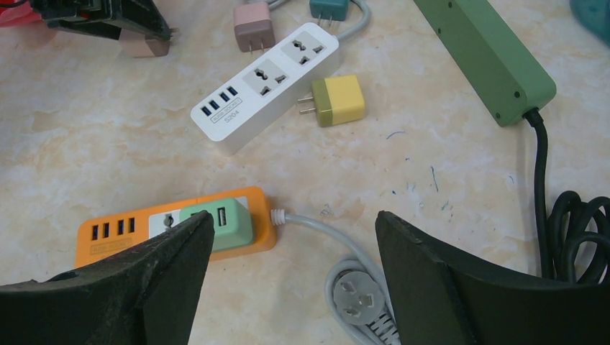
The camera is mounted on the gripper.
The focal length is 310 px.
How far to the side of the end effector does the orange power strip at column 122, row 230 lie (m)?
0.146 left

How much approach distance remains between the fingertips and the orange power strip at column 122, row 230 (m)? Leave out the unit.
0.049

